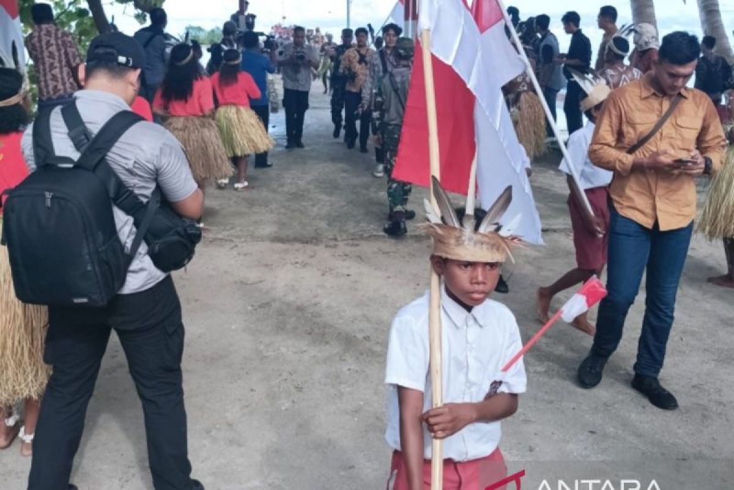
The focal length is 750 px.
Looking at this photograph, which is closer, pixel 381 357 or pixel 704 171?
pixel 704 171

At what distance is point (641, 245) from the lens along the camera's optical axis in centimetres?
372

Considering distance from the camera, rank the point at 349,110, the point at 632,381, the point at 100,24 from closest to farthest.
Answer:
1. the point at 632,381
2. the point at 100,24
3. the point at 349,110

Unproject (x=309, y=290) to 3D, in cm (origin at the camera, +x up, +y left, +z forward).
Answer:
(-33, 41, 538)

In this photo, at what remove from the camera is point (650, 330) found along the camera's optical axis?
387cm

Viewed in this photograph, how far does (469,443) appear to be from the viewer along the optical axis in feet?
6.70

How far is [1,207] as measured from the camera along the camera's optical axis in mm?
3121

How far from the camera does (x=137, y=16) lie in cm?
812

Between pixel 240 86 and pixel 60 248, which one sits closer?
pixel 60 248

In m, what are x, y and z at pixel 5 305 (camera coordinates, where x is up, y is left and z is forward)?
(-0.26, 1.52, 3.13)

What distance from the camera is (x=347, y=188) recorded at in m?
8.36

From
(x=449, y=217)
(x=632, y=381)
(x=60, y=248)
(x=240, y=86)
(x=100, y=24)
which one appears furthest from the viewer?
(x=240, y=86)

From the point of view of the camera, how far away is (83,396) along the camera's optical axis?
9.13 feet

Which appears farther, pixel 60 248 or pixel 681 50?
pixel 681 50

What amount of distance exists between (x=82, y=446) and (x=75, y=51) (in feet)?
11.7

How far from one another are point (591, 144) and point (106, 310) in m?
2.46

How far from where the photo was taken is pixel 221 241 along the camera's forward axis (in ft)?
21.2

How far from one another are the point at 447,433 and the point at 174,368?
1330 mm

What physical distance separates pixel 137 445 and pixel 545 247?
420cm

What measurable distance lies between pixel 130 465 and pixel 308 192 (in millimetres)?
5112

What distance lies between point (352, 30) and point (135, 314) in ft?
31.4

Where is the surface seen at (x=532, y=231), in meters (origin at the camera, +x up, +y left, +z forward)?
(0.05, -0.62, 2.78)

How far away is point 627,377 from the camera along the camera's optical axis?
4.17 metres
